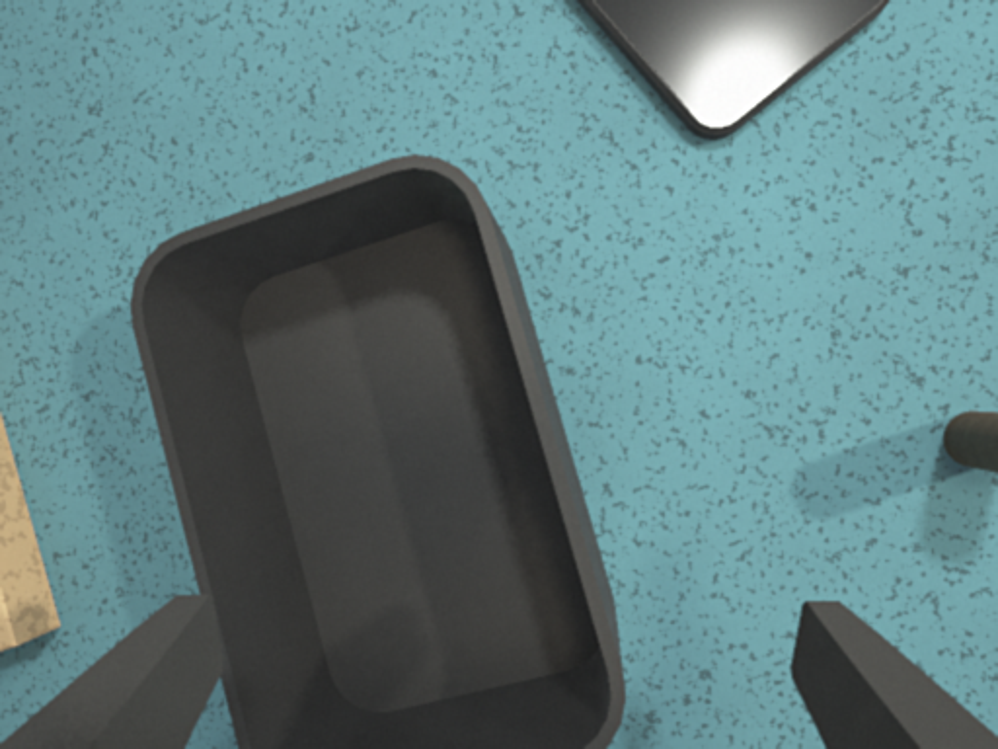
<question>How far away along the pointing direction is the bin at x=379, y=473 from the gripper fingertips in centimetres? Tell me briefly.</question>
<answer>Approximately 10.7 centimetres.</answer>
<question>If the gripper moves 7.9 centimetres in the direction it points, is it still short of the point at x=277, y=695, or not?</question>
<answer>no</answer>
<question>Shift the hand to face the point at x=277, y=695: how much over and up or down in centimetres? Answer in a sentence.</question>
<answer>It needs 6.9 centimetres to the left and 7.2 centimetres down.</answer>
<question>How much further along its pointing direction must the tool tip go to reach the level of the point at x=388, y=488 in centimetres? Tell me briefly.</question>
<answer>Around 10.5 centimetres to go.</answer>
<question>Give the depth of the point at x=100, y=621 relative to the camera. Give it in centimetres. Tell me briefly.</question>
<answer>Estimated at 24.4 centimetres.</answer>
